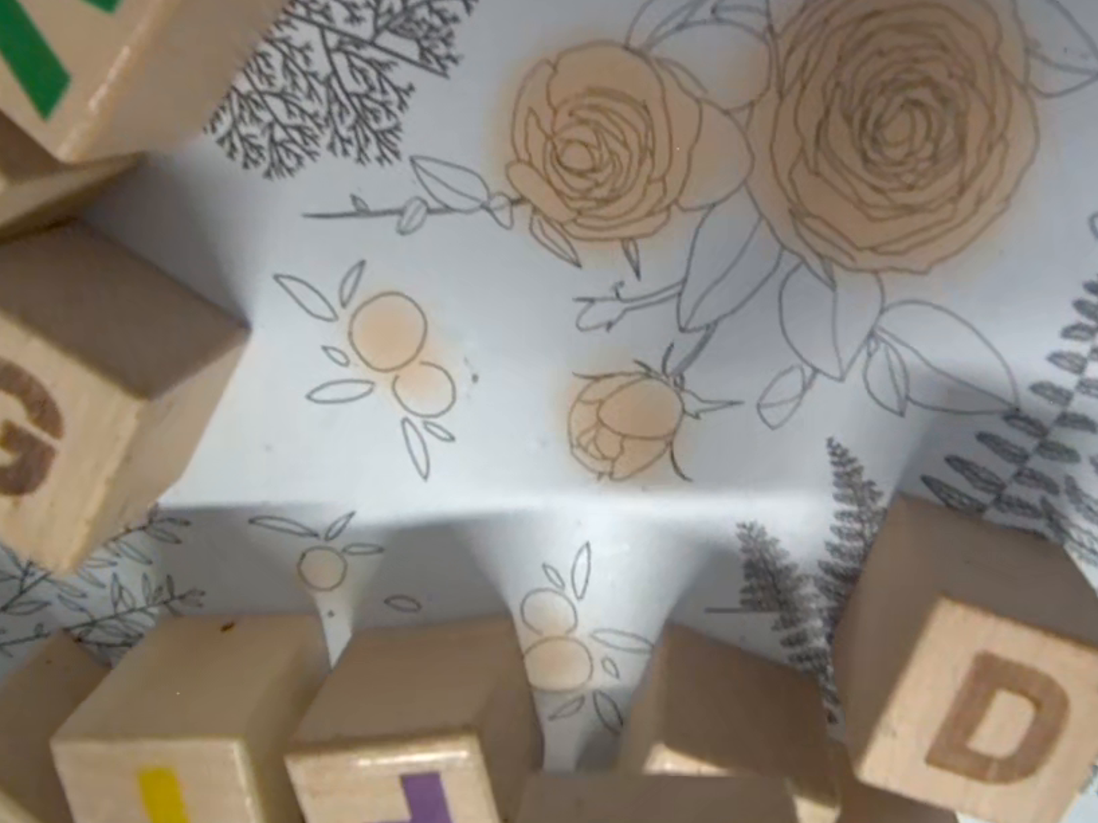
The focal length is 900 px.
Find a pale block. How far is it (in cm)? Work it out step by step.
Location: (169, 751)
Endpoints: (54, 758), (282, 758)
Span in pixels = 282 - 54 = 228 px
Actual span: about 3.2 cm
Distance = focal length * actual span / span in pixels = 900 * 3.2 / 228 = 12.6 cm
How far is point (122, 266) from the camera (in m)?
0.133
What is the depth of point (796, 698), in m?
0.147
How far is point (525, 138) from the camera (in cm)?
12.9
